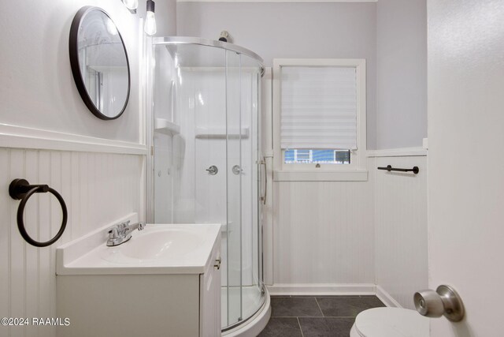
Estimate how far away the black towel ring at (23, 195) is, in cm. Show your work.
Opposite edges: (38, 184), (38, 247)
Actual span ≈ 16.4 cm
Span in the image = 247 - 184 = 63 px
Focal length ≈ 240 px
Depth = focal length × actual span / span in the image = 240 × 16.4 / 63 = 62.5 cm
